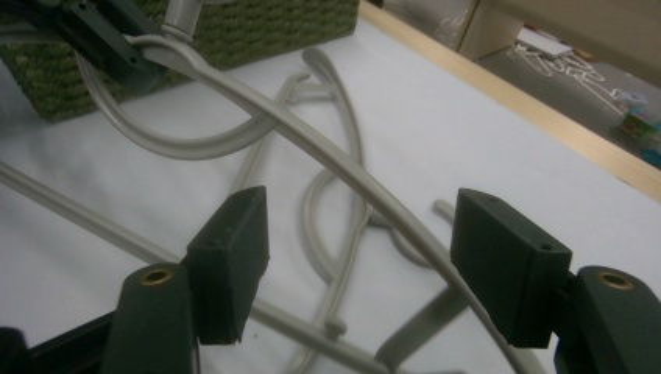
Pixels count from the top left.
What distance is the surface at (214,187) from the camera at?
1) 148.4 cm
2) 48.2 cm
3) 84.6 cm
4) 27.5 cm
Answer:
4
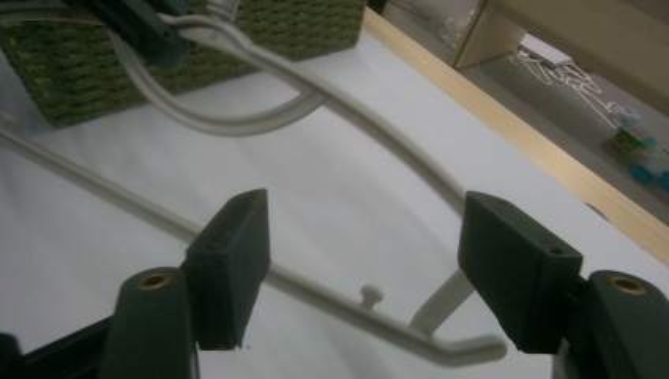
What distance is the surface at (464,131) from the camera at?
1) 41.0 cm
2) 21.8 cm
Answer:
1
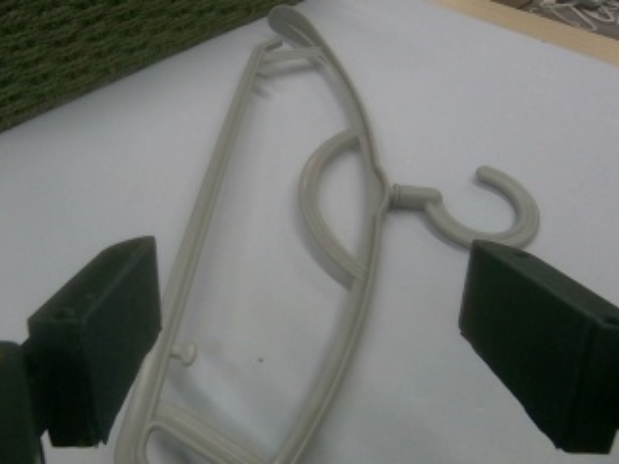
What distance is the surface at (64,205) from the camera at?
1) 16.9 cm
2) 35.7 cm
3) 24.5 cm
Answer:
3
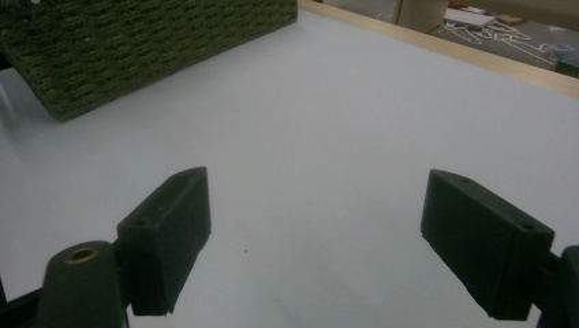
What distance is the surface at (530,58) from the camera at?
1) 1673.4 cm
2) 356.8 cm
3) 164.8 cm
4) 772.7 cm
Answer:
3
